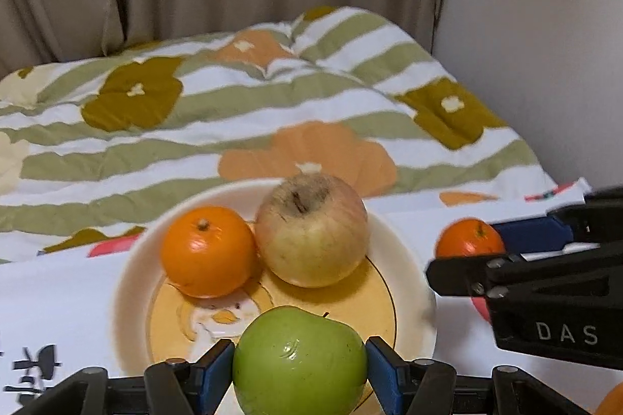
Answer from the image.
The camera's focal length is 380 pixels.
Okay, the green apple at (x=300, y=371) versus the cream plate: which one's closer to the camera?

the green apple

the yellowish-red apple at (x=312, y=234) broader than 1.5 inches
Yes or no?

yes

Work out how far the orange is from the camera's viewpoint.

8.6 inches

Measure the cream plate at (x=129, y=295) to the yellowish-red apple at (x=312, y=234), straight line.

4.8 inches

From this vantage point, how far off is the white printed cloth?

9.4 inches

